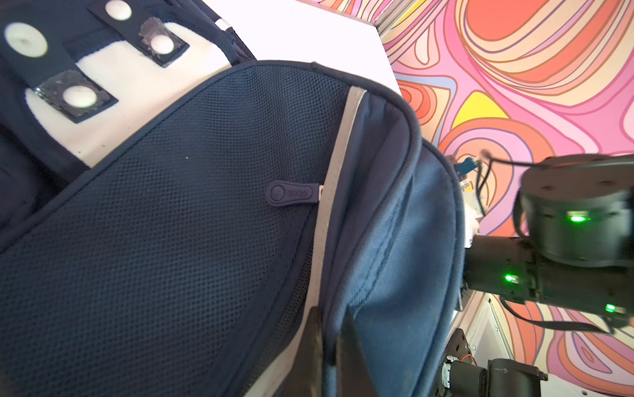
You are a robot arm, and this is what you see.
Q1. Which object has the greater depth, the spot at <212, 152> or the spot at <412, 87>?
A1. The spot at <412, 87>

Q2. Which is closer to where the photo was taken from, the spot at <429, 165> or the spot at <422, 98>?
A2. The spot at <429, 165>

Q3. From where this photo was taken, how far away is the spot at <94, 132>?
A3. 15.6 cm

Q4. What distance separates the spot at <358, 313> from the camera?
A4. 8.6 cm

Q5. Say the depth of the spot at <479, 257>.
A5. 23.0 cm

